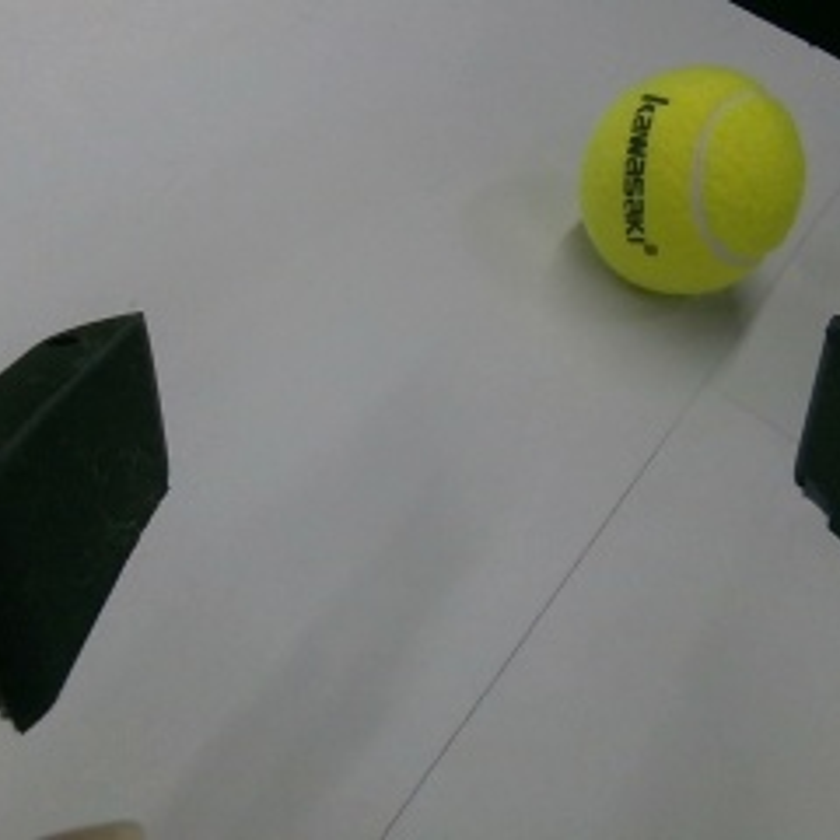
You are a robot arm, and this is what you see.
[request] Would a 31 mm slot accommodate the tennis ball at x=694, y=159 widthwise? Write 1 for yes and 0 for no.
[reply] 0
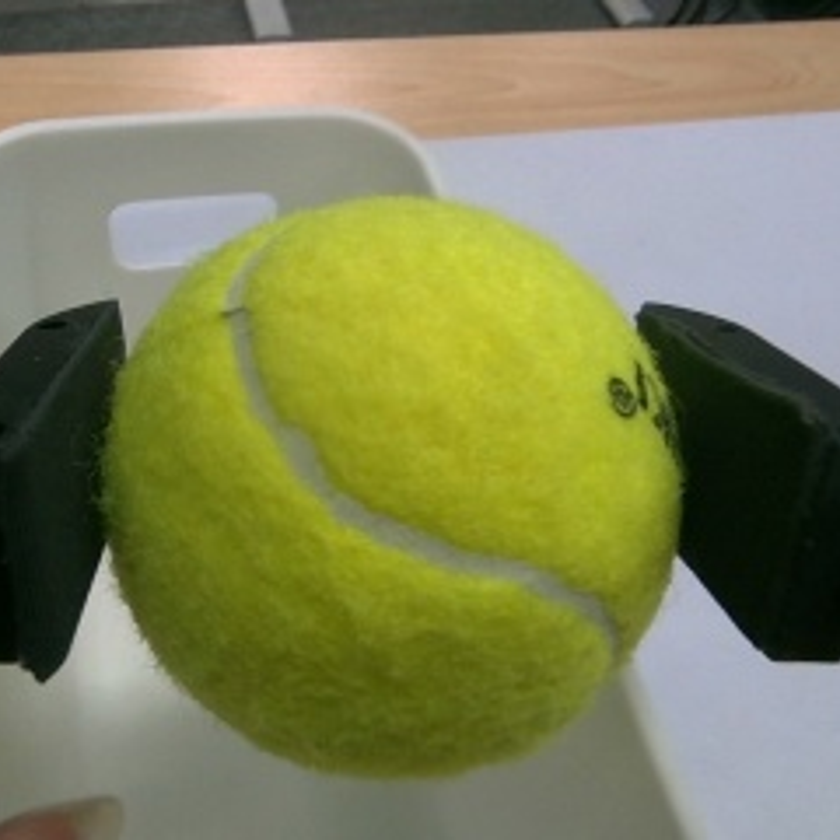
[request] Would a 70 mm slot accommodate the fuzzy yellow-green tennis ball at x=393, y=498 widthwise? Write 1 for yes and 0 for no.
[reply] 1
